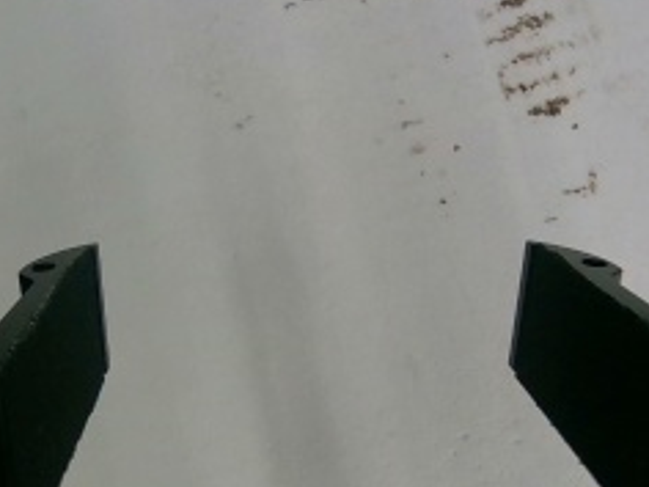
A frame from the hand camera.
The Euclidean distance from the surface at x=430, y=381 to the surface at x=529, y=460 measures 4.6 centimetres.
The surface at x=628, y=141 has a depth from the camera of 24.7 centimetres.
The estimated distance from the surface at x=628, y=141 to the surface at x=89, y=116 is 21.0 centimetres.
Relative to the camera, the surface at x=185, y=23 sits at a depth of 23.3 centimetres.
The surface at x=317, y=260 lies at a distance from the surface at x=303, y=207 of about 2.1 centimetres.
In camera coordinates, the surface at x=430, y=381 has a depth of 22.9 centimetres.
